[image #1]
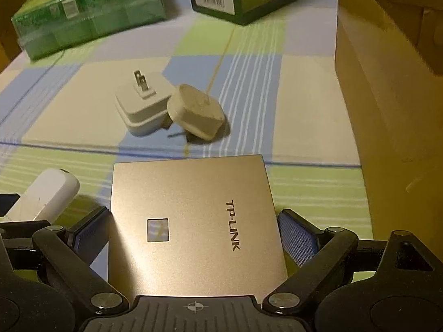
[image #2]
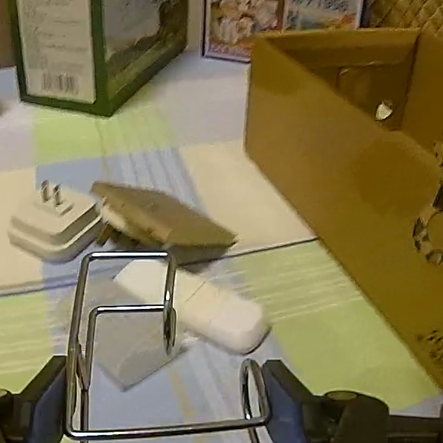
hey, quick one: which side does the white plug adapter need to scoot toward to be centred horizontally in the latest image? right
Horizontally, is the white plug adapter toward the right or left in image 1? left
